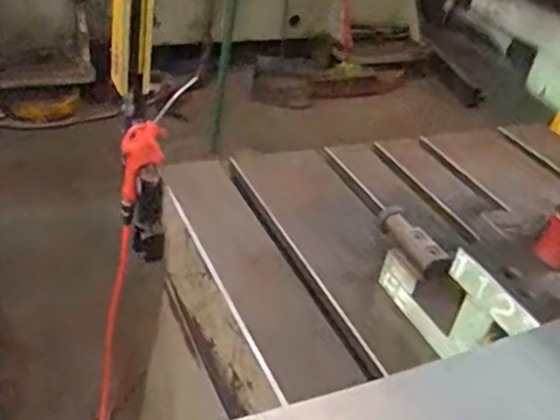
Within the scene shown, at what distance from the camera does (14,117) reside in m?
2.357

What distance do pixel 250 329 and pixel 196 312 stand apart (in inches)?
5.82

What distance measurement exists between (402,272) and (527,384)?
295mm

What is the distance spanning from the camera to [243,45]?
275.5cm

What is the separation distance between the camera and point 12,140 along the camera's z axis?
2386 mm

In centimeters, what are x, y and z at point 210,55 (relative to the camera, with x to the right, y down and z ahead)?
(-29.6, -65.1, 272.7)

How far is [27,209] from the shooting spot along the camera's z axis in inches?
98.57

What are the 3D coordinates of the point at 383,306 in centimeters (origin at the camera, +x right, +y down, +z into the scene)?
(12.7, 12.1, 91.8)

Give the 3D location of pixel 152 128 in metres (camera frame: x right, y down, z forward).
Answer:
(-0.194, -0.124, 0.979)

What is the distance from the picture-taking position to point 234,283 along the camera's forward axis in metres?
0.856

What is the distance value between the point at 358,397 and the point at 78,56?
2131mm

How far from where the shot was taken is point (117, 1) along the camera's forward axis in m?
0.913

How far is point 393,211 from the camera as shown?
2.910 ft

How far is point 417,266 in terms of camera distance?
0.854 meters

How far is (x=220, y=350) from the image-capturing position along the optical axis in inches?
34.31
